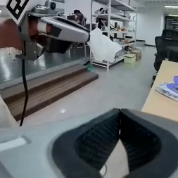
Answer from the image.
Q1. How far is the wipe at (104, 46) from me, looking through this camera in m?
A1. 0.19

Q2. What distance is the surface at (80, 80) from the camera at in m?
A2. 2.24

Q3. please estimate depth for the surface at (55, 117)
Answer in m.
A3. 1.57

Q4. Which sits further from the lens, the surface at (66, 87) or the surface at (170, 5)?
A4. surface at (170, 5)

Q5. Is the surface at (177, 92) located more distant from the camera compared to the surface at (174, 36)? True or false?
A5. False

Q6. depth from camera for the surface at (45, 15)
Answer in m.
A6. 0.19

